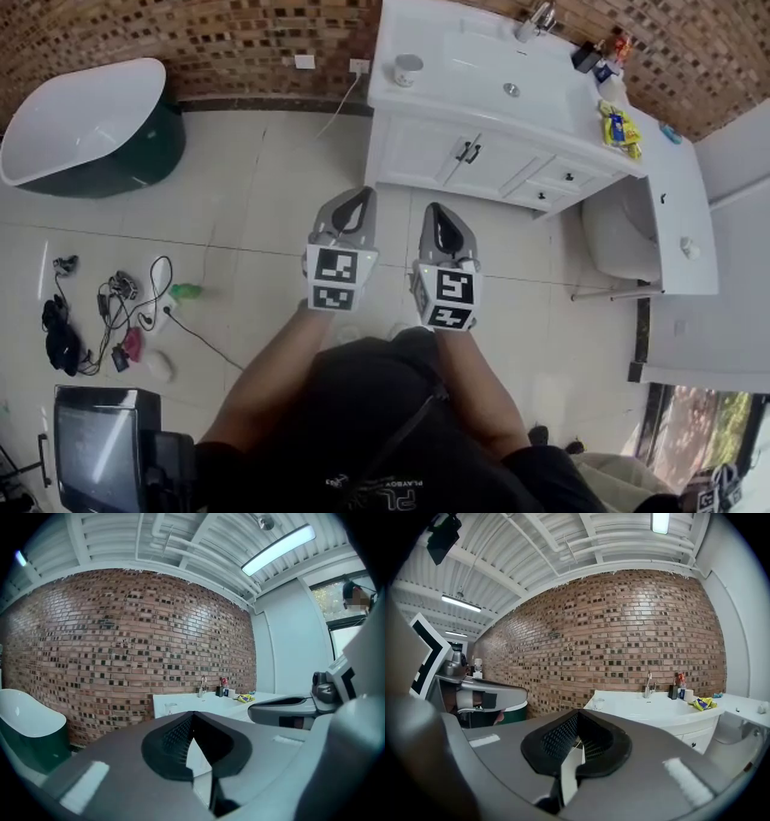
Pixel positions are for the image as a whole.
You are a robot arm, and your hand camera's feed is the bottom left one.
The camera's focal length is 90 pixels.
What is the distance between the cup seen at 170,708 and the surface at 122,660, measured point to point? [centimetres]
67.5 cm

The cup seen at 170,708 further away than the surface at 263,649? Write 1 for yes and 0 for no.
0

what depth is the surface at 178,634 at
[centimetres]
100.4 cm

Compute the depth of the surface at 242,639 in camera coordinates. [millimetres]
1532 mm

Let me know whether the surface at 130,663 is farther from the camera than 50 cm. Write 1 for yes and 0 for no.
1

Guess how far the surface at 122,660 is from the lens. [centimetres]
74.6 cm

